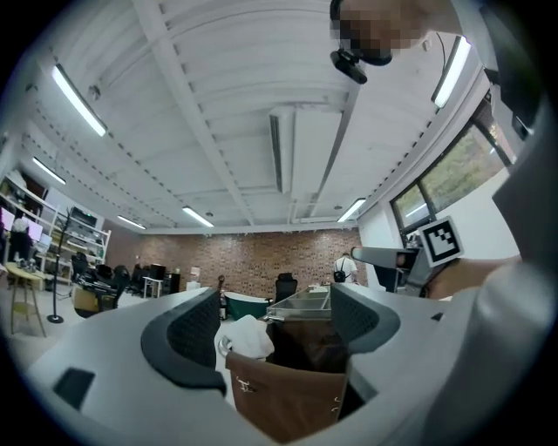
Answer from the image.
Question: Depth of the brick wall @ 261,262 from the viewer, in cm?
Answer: 376.9

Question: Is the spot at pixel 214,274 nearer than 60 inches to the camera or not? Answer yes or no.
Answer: No

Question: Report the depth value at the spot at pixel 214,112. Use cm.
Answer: 121.4

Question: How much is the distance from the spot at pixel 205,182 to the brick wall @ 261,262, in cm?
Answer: 263.7

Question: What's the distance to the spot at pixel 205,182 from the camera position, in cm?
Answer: 239.4

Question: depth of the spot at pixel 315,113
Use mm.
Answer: 1037

